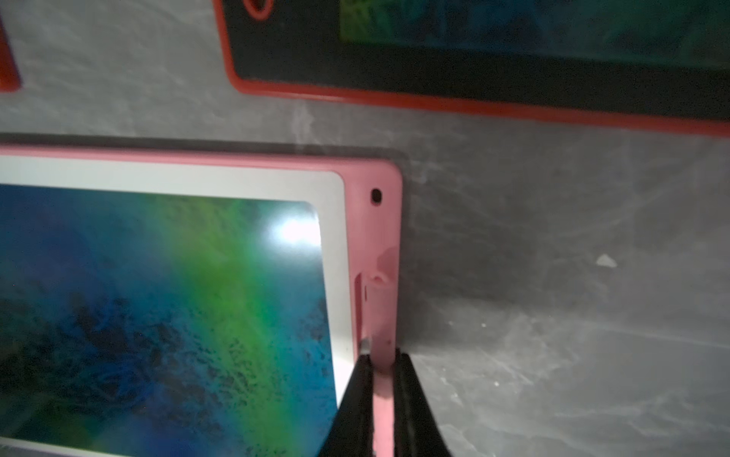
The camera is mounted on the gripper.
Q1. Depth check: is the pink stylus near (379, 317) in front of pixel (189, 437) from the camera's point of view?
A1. yes

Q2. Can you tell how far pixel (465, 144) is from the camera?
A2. roughly 6.9 centimeters

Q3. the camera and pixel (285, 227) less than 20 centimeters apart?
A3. yes

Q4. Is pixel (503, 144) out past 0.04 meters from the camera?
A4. yes

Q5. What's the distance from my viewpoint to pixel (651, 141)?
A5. roughly 6.4 centimeters

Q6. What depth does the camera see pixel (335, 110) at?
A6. roughly 6.9 centimeters

